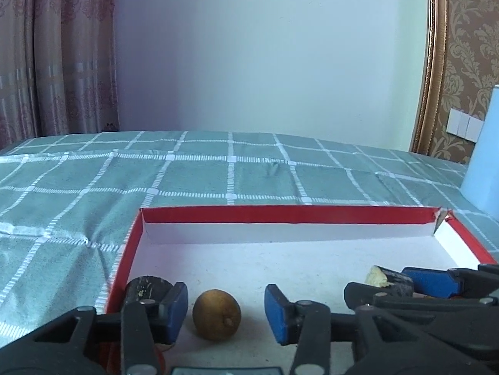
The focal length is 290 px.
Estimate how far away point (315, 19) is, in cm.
79.8
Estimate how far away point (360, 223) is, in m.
0.252
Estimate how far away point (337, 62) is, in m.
0.859
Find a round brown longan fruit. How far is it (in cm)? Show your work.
Pixel: (216, 312)
Edges: (192, 315), (241, 315)
Size in pixels = 241 - 192 = 49 px
Actual size ≈ 2.8 cm
Distance = focal length · actual size / size in pixels = 290 · 2.8 / 49 = 16.6 cm
